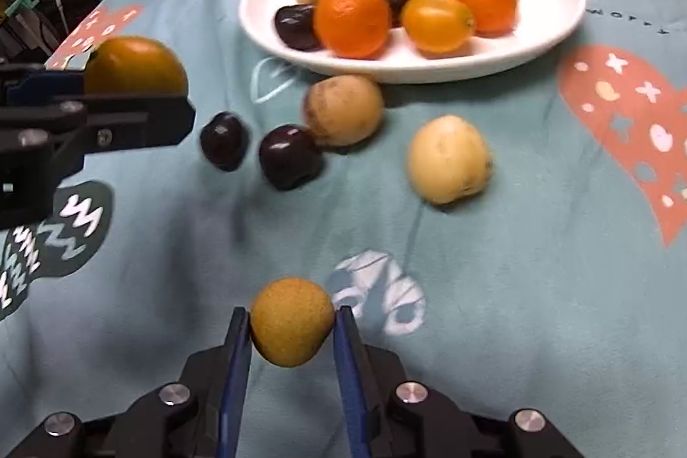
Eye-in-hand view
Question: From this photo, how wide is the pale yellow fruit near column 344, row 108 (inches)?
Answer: about 1.6in

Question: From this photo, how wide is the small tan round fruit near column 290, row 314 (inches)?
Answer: about 0.9in

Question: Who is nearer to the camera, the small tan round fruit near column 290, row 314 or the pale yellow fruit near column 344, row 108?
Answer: the small tan round fruit

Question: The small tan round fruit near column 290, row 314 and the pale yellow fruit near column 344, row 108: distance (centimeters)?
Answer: about 11.0cm

